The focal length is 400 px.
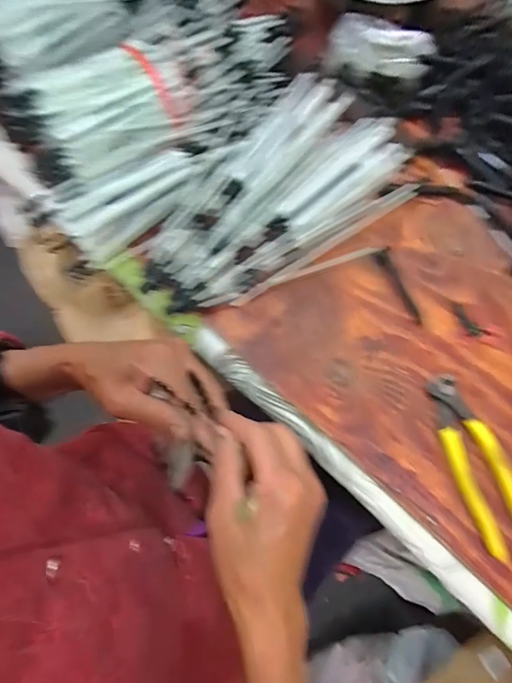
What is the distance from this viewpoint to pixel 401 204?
459 millimetres

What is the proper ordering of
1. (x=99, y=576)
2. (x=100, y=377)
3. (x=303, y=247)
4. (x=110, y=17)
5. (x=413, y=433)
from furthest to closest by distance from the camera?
(x=110, y=17)
(x=303, y=247)
(x=413, y=433)
(x=100, y=377)
(x=99, y=576)

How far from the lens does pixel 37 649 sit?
0.190 meters

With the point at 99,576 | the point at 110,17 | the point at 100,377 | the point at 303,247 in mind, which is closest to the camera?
the point at 99,576

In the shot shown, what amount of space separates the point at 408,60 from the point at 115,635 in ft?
2.134

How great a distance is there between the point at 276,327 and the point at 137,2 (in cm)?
42.2

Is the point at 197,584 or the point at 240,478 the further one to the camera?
the point at 197,584

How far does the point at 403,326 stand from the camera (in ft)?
1.373

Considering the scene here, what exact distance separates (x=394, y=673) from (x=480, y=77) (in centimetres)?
100.1

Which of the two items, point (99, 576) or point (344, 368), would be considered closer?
point (99, 576)

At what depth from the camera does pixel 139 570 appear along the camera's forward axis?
0.926ft

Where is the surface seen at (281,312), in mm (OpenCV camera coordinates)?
(28, -29, 433)

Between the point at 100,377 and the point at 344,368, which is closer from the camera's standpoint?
the point at 100,377

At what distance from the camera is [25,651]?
186mm

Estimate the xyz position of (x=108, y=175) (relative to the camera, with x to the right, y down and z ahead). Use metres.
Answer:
(-0.150, -0.170, 0.445)

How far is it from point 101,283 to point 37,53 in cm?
39.4

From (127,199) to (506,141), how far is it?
44.1 centimetres

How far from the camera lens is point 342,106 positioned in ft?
1.485

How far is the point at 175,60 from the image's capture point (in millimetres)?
458

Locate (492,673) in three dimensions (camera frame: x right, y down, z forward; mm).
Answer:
(413, 579, 634)

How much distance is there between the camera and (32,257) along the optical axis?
41.84 inches

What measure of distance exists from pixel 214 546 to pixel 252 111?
45.6cm

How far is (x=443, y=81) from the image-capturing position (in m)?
0.507
